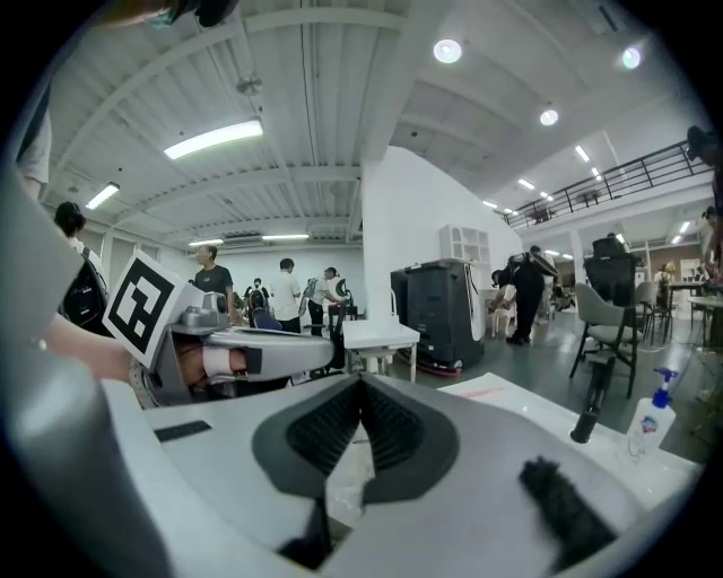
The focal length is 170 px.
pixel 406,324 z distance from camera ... 1.86m
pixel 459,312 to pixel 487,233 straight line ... 2.50m
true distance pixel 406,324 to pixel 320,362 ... 1.82m
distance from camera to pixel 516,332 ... 1.85m
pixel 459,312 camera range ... 1.39m
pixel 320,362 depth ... 0.13m
